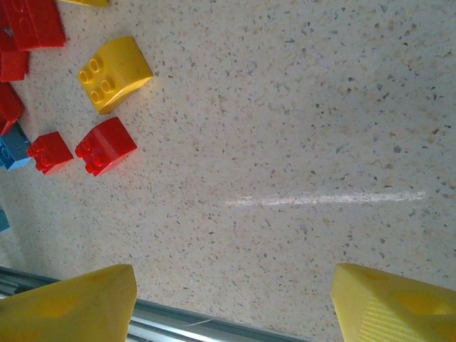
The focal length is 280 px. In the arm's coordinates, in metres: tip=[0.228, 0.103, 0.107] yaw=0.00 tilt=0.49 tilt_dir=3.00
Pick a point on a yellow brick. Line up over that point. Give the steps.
Yellow brick: pixel (117, 70)
Where the gripper would land: (305, 174)
Offset right in the image ≈ -0.130 m
Offset up in the image ≈ 0.061 m
Image right, in the arm's axes = (cos(yaw), sin(yaw)) = (cos(0.00), sin(0.00)) = (1.000, 0.000)
Image up, in the arm's axes = (-sin(yaw), cos(yaw)) = (0.000, 1.000)
Move = offset right · image right + offset up · image up = -0.130 · (1.000, 0.000) + 0.061 · (0.000, 1.000) = (-0.130, 0.061) m
Target = tip + move = (0.228, 0.103) + (-0.130, 0.061) = (0.098, 0.164) m
Distance to move = √((-0.130)² + 0.061²) = 0.144 m
Lined up before moving (within 0.02 m)? 0.144 ≥ 0.02, so no
